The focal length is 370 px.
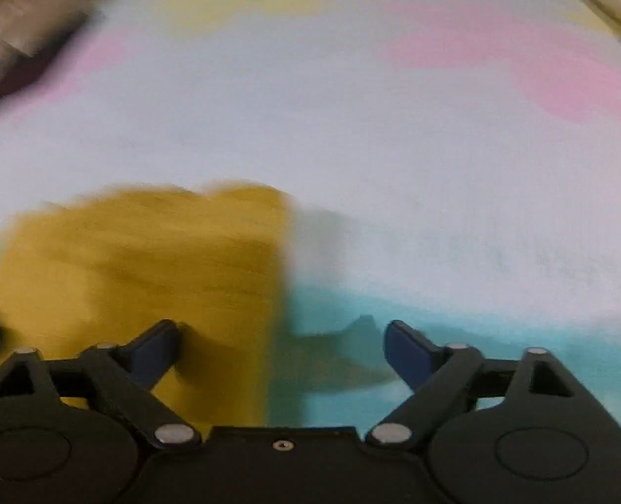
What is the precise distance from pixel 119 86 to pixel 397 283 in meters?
0.38

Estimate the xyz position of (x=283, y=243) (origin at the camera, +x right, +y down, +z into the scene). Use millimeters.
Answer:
(-13, -4, 174)

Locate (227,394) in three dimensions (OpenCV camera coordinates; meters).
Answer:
(-0.034, 0.060, 0.143)

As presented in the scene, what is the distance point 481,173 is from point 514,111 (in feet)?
0.27

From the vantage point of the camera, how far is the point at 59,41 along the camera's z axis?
19.37 inches

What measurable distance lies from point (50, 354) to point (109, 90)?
326 millimetres

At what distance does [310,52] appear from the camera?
32.3 cm

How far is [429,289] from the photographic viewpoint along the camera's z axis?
0.18 metres

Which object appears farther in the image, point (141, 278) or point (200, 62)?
point (200, 62)

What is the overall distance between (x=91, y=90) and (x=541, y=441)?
1.665ft

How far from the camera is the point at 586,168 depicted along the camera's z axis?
20.8 centimetres

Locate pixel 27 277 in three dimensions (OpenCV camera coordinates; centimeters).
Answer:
(-17.9, 1.7, 18.5)

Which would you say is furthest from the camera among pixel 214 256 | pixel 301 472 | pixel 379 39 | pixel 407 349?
pixel 379 39

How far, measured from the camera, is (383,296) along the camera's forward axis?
0.18 m

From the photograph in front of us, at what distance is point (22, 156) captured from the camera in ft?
1.06

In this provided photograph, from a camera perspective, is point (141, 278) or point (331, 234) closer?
point (141, 278)

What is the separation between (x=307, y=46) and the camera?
330 mm

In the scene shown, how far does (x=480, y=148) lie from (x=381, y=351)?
0.509 feet

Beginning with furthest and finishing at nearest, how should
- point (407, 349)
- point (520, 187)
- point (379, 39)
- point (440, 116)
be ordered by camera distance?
point (379, 39), point (440, 116), point (520, 187), point (407, 349)

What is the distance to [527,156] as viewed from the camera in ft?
0.72

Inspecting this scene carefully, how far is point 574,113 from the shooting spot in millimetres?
237

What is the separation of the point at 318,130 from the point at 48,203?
242 millimetres

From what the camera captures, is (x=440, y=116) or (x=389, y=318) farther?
(x=440, y=116)
